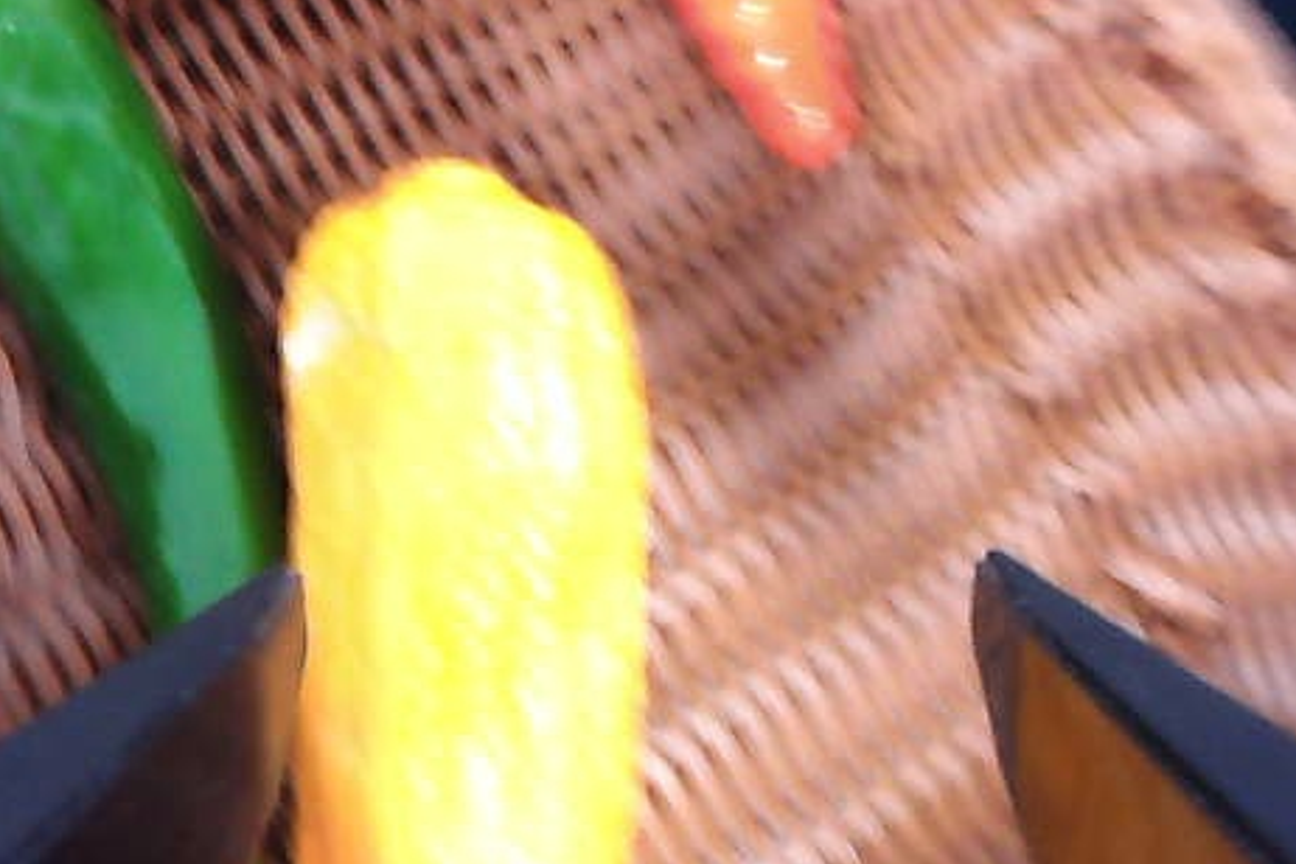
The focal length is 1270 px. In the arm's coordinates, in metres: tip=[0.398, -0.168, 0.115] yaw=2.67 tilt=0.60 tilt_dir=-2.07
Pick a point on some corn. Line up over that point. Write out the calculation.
Corn: pixel (469, 537)
Going straight down, the gripper lands at: (647, 597)
Offset right in the image ≈ -0.022 m
Offset up in the image ≈ 0.007 m
Image right, in the arm's axes = (cos(yaw), sin(yaw)) = (cos(2.67), sin(2.67)) = (-0.891, 0.454)
Image up, in the arm's axes = (-sin(yaw), cos(yaw)) = (-0.454, -0.891)
Move = offset right * image right + offset up * image up = -0.022 * (-0.891, 0.454) + 0.007 * (-0.454, -0.891) = (0.016, -0.016) m
New position = tip + move = (0.398, -0.168) + (0.016, -0.016) = (0.414, -0.184) m
Length of the move = sqrt(0.016^2 + (-0.016)^2) = 0.023 m
Lined up already (within 0.02 m)? 0.023 >= 0.02, so no
